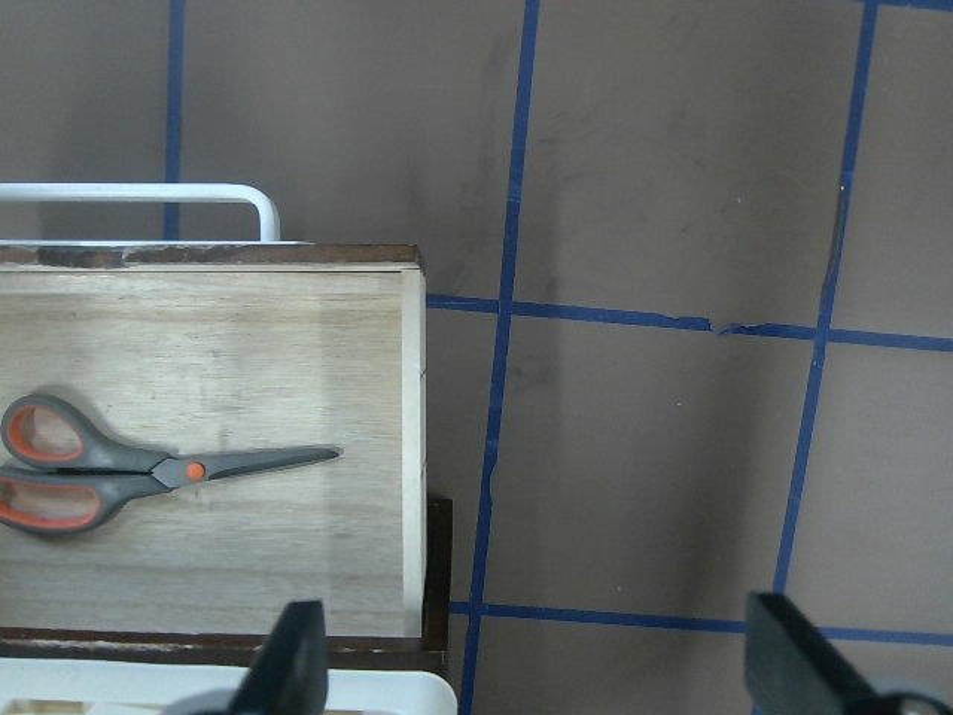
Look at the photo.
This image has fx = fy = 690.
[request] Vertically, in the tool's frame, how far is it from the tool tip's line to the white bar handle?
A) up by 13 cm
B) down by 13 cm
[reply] A)
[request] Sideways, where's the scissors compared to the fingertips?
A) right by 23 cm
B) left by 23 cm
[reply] B)
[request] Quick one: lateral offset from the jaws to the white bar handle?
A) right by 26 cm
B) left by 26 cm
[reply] B)
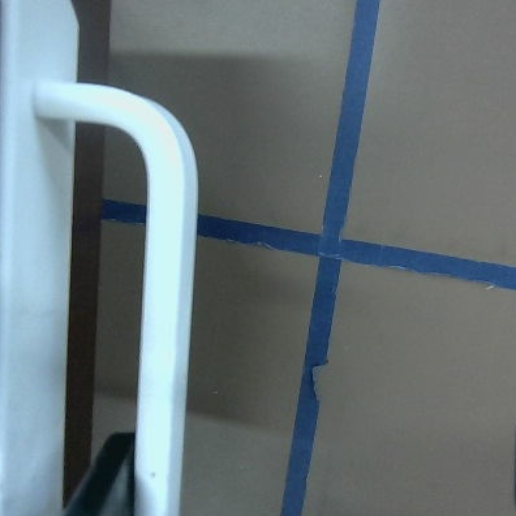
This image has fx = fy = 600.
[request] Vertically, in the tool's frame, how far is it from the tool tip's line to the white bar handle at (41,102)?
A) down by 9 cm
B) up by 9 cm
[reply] B)
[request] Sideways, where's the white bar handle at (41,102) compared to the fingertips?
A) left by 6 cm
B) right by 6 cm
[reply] A)
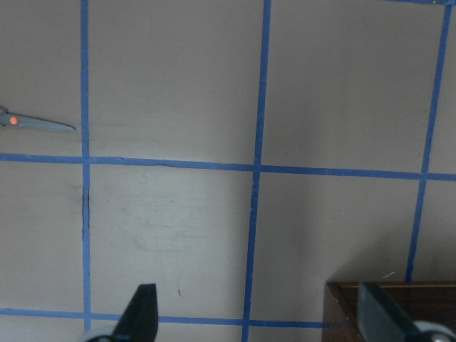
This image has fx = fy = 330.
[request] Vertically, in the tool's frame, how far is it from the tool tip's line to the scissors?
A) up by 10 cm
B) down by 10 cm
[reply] A)
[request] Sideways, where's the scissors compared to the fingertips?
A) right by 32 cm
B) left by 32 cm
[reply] B)
